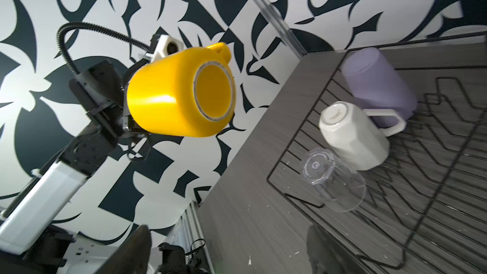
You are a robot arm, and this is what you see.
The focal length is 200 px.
> The yellow mug is fixed in place; which horizontal direction should the lilac tumbler be shifted to reach it?
Left.
> Imagine the robot picked up the lilac tumbler and placed it at the yellow mug. Would it have moved the object closer to the camera or farther from the camera?
Closer.
